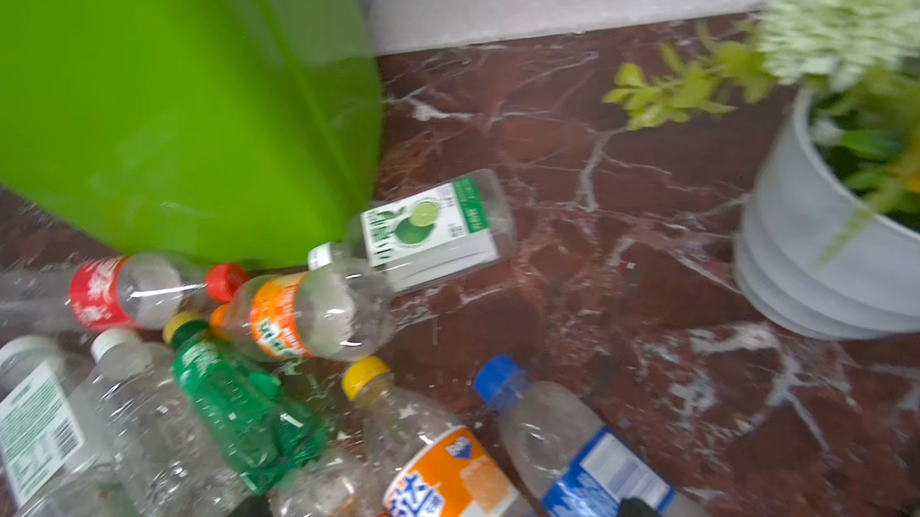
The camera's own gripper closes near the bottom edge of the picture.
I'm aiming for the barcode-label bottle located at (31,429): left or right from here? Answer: Left
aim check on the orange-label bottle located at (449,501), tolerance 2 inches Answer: No
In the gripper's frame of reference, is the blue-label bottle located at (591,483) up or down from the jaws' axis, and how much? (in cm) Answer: Down by 7.5 centimetres
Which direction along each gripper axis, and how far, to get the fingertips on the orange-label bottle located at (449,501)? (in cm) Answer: Right by 0.8 centimetres; down by 8.2 centimetres; forward by 6.4 centimetres
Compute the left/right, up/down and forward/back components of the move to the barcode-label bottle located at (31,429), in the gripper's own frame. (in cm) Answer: Left by 30.0 centimetres; down by 12.5 centimetres; forward by 15.5 centimetres
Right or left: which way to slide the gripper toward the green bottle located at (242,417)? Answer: Left
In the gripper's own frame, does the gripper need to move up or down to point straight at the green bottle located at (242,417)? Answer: Down
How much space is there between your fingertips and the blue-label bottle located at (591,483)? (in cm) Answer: 12.6 centimetres
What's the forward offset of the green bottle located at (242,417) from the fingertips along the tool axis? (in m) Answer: 0.113 metres
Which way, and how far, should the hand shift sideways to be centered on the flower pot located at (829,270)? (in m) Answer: Right by 0.191 metres
